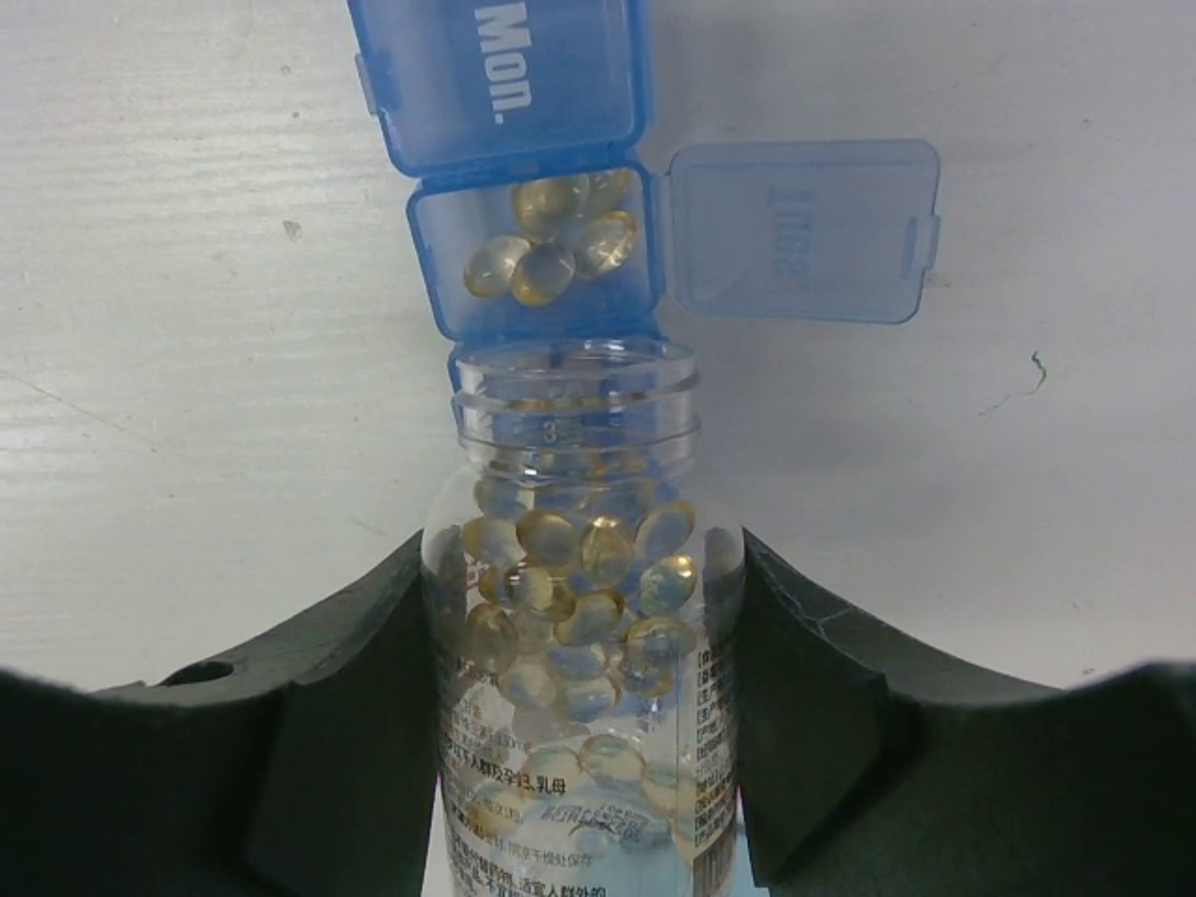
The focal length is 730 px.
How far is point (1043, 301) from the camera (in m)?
0.151
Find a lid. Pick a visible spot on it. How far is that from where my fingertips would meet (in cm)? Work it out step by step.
Where the fingertips would meet: pixel (588, 533), depth ≈ 14.9 cm
Lid: pixel (475, 85), depth ≈ 10.1 cm
Forward = object depth − fingertip depth = 10.1 − 14.9 = -4.8 cm
Right of the fingertips ≈ -1.5 cm
Down from the fingertips ≈ -6.8 cm
Distance = √(forward² + right² + down²) = √((-4.8)² + (-1.5)² + (-6.8)²) = 8.5 cm
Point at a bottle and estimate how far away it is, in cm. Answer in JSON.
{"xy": [583, 552], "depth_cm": 10.1}
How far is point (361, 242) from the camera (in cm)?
13.6
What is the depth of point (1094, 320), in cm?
15.4
